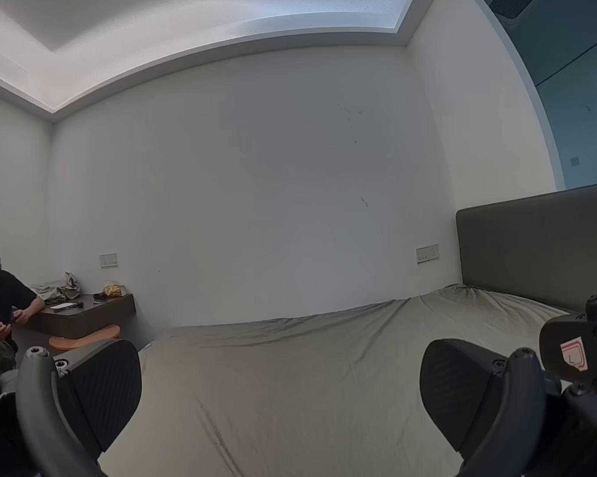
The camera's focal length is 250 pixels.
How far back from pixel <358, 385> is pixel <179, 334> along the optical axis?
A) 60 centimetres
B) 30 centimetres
A
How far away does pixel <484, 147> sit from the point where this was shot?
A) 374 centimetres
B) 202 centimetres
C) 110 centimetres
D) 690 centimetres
C
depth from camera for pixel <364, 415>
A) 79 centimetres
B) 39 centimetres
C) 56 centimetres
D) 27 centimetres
C
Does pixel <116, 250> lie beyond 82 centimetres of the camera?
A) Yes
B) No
A
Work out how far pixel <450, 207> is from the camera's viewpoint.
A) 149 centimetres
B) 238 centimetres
A
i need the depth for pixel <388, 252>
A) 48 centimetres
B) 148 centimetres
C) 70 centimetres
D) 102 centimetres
B
